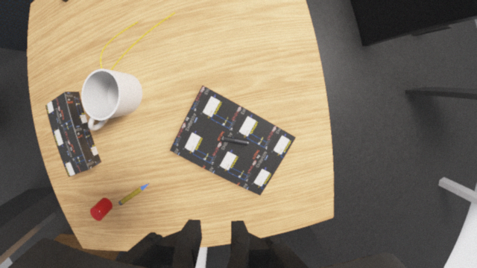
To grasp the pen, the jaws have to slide left.
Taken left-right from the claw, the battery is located 1.3 cm right.
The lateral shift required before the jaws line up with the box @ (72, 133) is 30.8 cm left.
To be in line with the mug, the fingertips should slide 24.3 cm left.
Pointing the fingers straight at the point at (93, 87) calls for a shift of 23.8 cm left and 10.4 cm up.
